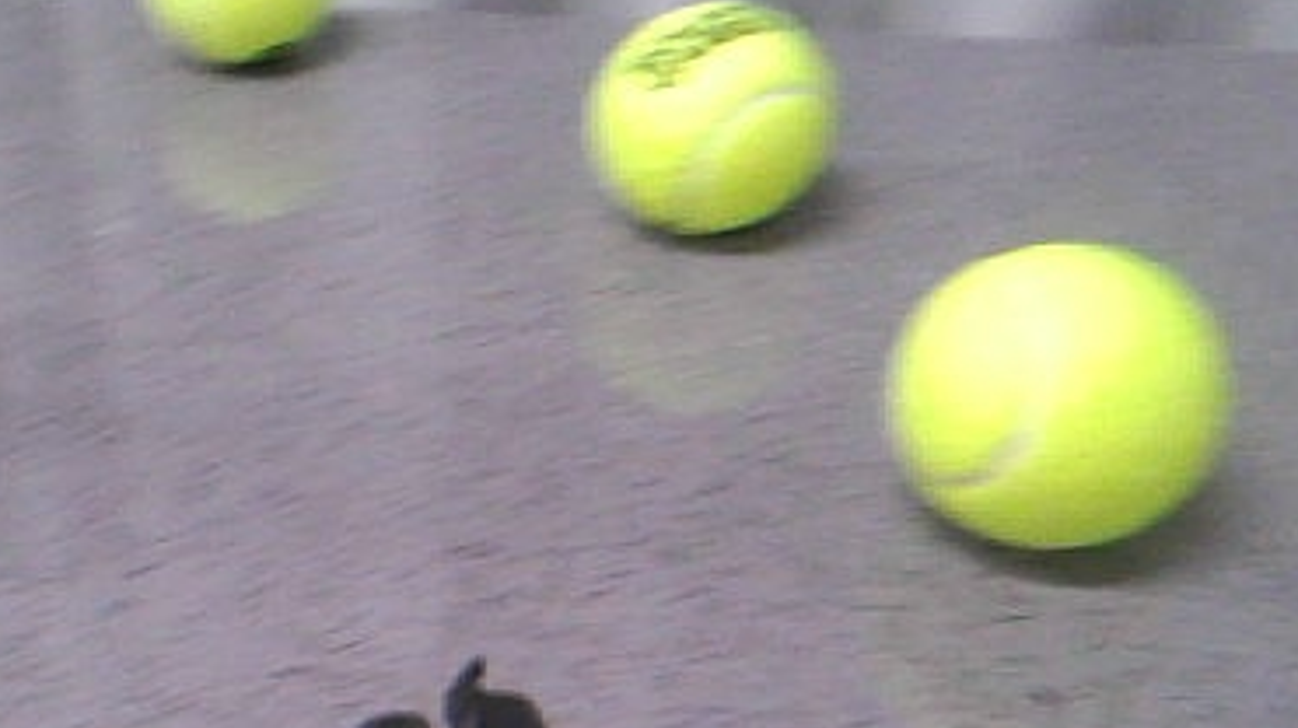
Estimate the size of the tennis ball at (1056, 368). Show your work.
Real span ~ 6.2 cm
Opposite edges: (1056, 246), (1056, 547)
Span in pixels = 547 - 246 = 301 px
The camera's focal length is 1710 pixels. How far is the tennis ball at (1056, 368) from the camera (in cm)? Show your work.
Distance = focal length * real span / span in pixels = 1710 * 6.2 / 301 = 35.2 cm
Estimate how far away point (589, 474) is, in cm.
40.0
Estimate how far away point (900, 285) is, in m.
0.470
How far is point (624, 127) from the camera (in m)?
0.475
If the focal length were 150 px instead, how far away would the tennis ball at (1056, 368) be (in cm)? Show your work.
Distance = focal length * real span / span in pixels = 150 * 6.2 / 301 = 3.1 cm
